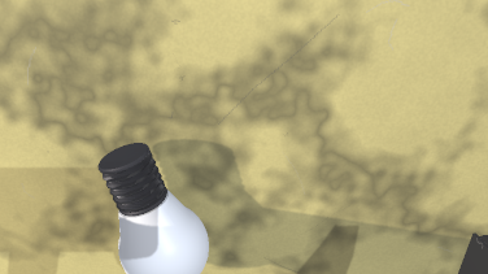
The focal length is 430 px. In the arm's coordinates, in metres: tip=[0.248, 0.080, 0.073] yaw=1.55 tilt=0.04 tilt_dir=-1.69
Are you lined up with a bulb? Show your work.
Bulb: pixel (152, 222)
Spot straight below the gripper: (203, 168)
Offset right in the image ~ -0.012 m
Offset up in the image ~ -0.004 m
Image right, in the arm's axes = (cos(yaw), sin(yaw)) = (cos(1.55), sin(1.55)) = (0.021, 1.000)
Image up, in the arm's axes = (-sin(yaw), cos(yaw)) = (-1.000, 0.021)
Move = offset right * image right + offset up * image up = -0.012 * (0.021, 1.000) + (-0.004) * (-1.000, 0.021) = (0.004, -0.012) m
Goal = tip + move = (0.248, 0.080) + (0.004, -0.012) = (0.252, 0.068) m
Length of the move = sqrt(0.004**2 + (-0.012)**2) = 0.013 m
Lined up (within 0.02 m)? 0.013 < 0.02, so yes
